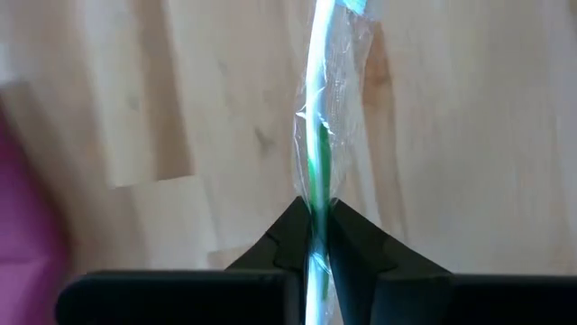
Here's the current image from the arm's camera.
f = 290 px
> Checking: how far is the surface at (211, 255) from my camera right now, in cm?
It's roughly 14.5 centimetres from the lens.
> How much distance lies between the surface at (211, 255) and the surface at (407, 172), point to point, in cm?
~10.4 centimetres
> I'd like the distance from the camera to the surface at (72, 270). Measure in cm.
I'd estimate 14.7 centimetres.
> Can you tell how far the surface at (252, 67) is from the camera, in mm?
I'd estimate 141 millimetres.
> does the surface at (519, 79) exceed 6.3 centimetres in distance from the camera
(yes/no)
Yes
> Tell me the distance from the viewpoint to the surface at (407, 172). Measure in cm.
Looks like 14.0 centimetres.
